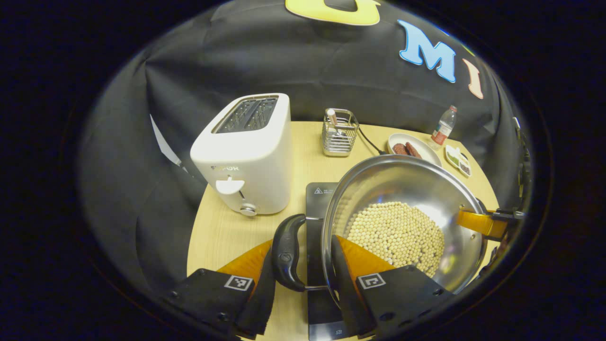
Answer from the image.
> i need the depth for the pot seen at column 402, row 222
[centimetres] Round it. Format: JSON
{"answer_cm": 19}
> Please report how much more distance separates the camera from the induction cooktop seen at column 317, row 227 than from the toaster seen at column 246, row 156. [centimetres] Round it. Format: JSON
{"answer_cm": 7}
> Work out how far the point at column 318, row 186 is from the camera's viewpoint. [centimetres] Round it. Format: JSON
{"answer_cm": 27}
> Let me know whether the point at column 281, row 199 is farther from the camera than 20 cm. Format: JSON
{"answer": true}
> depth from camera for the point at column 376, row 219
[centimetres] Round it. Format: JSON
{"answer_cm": 20}
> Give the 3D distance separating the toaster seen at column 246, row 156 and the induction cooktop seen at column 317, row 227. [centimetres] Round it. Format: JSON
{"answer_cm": 16}
